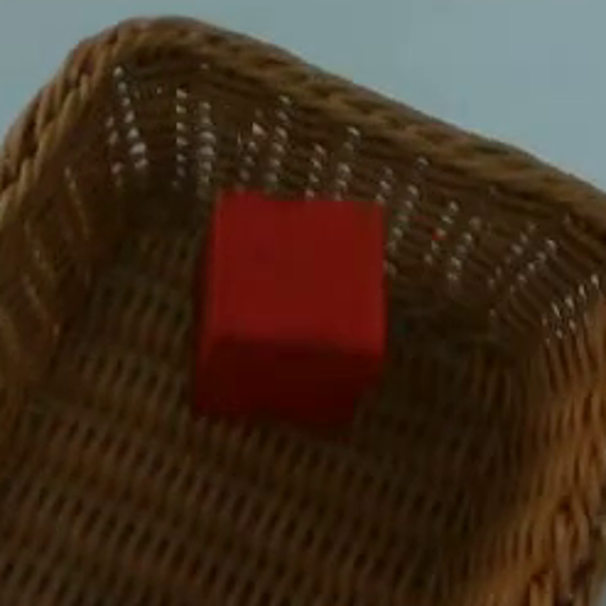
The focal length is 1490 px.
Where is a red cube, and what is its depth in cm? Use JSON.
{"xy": [290, 334], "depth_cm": 40.6}
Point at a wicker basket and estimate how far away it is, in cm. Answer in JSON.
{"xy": [8, 477], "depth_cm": 42.9}
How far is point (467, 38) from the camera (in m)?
0.555
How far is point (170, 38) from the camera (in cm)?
45.0
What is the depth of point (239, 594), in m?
0.421
